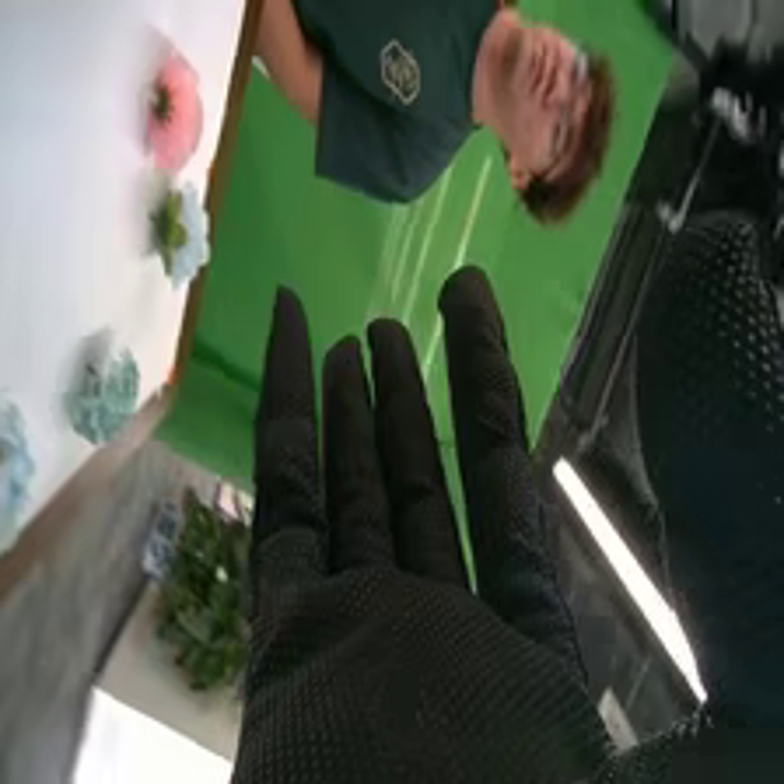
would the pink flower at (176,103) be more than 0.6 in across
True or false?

true

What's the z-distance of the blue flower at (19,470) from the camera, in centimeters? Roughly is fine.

20 cm

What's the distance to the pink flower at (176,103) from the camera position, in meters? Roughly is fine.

0.27 m

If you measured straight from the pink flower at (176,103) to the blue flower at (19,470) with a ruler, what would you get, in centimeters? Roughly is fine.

15 cm

